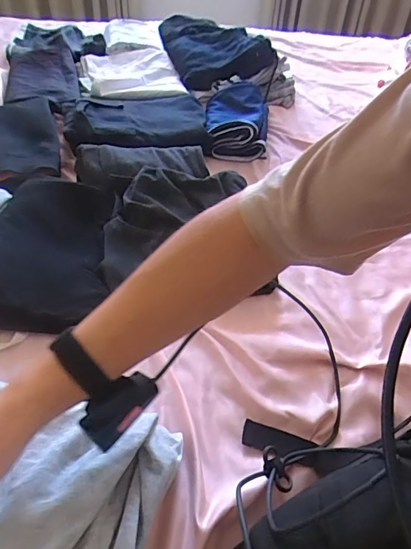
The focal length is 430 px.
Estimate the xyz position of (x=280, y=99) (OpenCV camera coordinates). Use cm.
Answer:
(22.0, -51.1, 125.4)

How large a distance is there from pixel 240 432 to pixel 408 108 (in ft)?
1.25

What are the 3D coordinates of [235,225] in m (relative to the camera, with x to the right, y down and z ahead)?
(0.024, -0.040, 0.346)

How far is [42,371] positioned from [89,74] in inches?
44.14

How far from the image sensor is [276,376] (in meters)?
0.55

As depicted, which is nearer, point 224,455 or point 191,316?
point 191,316

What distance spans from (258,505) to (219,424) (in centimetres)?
9.9

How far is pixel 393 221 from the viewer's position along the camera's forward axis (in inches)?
12.24

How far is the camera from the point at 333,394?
0.54 metres

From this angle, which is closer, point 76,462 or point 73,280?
point 76,462

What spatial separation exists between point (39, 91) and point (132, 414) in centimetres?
98.2

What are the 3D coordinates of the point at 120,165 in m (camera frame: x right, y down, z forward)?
(-0.155, -0.198, 0.788)

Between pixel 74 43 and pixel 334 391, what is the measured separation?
1.34 m

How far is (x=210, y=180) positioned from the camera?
0.77 meters

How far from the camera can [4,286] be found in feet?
1.88

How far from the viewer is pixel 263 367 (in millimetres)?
550

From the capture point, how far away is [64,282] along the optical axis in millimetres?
593

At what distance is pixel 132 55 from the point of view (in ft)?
4.41

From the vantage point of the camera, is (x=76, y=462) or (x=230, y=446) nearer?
(x=76, y=462)

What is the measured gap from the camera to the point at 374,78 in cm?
149.0

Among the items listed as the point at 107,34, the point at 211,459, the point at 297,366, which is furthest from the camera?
the point at 107,34

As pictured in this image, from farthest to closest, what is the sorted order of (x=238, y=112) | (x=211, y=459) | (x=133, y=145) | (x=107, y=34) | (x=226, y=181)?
(x=107, y=34), (x=238, y=112), (x=133, y=145), (x=226, y=181), (x=211, y=459)

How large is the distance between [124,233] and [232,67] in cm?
79.4
